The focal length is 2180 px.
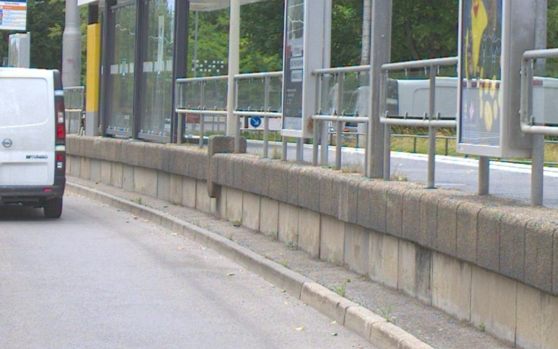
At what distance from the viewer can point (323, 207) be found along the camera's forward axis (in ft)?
63.8

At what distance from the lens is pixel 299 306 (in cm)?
1677

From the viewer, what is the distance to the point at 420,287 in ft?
51.0

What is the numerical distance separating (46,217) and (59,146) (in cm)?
185

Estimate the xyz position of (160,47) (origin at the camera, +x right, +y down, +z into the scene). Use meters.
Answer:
(-1.84, -1.96, 33.77)

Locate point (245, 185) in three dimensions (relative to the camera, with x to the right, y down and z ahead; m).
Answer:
(-0.38, 0.12, 24.42)

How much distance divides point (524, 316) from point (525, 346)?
6.7 inches

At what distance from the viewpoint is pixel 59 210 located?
27.6 m

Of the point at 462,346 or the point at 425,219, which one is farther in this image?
the point at 425,219

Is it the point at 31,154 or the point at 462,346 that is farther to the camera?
the point at 31,154

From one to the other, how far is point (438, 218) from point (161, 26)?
19.8m

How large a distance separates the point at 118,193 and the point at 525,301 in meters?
21.6

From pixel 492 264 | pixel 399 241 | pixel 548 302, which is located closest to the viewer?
pixel 548 302

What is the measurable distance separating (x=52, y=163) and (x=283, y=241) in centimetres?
558

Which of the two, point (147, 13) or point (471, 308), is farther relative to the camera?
point (147, 13)

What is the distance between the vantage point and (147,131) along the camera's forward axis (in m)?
35.0

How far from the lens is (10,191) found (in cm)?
2675

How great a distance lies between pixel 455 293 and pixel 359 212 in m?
3.23

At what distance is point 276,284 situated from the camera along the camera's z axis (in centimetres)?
1888

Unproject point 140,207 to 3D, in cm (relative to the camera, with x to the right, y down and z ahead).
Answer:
(-194, 46, 3066)

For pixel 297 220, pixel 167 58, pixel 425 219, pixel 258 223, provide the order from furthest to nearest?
pixel 167 58, pixel 258 223, pixel 297 220, pixel 425 219

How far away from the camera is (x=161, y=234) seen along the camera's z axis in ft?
83.6

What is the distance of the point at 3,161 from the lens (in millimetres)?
26743
